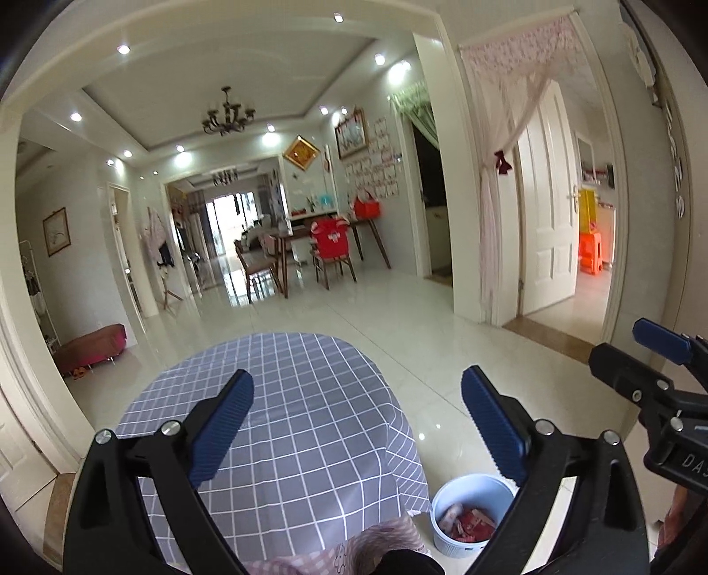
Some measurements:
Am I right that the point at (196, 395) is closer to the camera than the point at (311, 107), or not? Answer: yes
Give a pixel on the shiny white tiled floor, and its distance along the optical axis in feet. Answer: (443, 354), 5.4 ft
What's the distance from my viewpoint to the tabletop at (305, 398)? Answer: 1.4 ft
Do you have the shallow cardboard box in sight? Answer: no
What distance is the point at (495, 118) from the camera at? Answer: 4.1 ft
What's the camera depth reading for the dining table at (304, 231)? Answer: 10.4 ft
